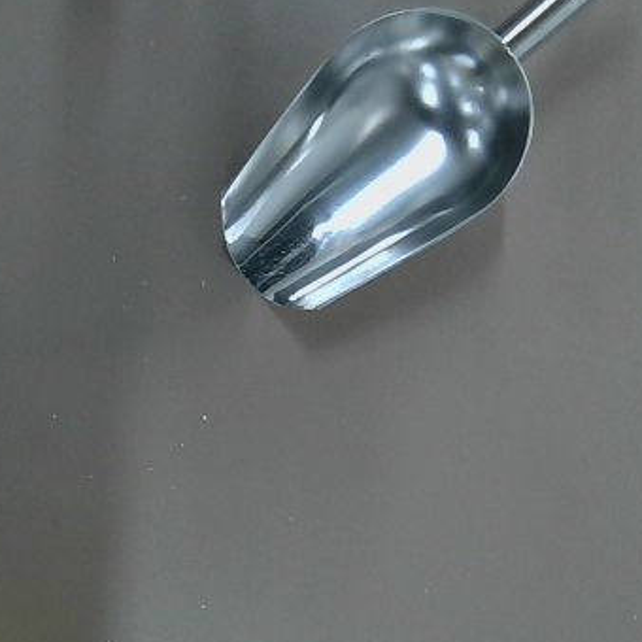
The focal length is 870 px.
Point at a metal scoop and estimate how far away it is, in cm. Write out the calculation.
Position in the image: (401, 138)
Edge pixels: (375, 21), (519, 166)
Apparent size = √((519 − 375)² + (166 − 21)²) = 204 px
Actual size ≈ 8.9 cm
Distance = focal length × actual size ÷ apparent size = 870 × 8.9 ÷ 204 = 38.0 cm
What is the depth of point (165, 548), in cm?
40.1
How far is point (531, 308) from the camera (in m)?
0.410
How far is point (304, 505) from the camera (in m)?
0.403
